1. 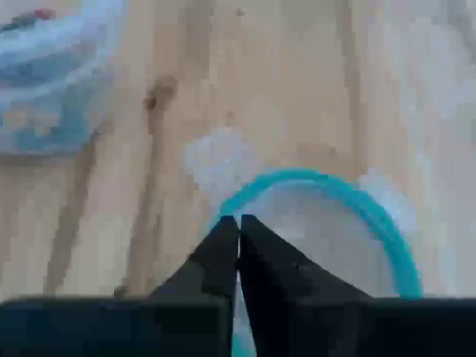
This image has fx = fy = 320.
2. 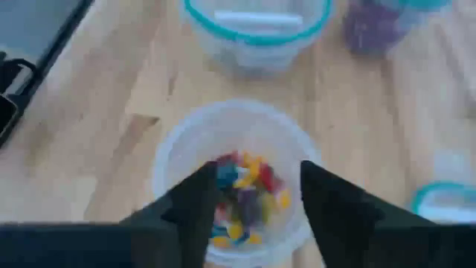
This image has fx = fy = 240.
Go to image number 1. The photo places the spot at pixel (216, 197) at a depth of 17.3 cm.
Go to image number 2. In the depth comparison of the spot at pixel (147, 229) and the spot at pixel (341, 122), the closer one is the spot at pixel (147, 229).
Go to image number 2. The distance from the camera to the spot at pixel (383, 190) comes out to 24.8 cm.
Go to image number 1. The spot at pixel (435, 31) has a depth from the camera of 28.6 cm.
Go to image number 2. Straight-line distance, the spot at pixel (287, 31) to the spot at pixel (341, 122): 12.3 cm.
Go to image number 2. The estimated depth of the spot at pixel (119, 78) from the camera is 28.0 cm.
